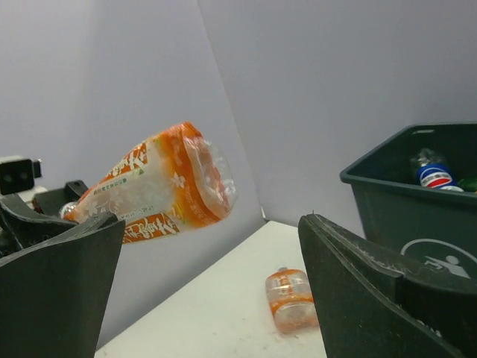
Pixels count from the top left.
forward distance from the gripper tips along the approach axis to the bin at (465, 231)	5.3 inches
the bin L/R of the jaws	right
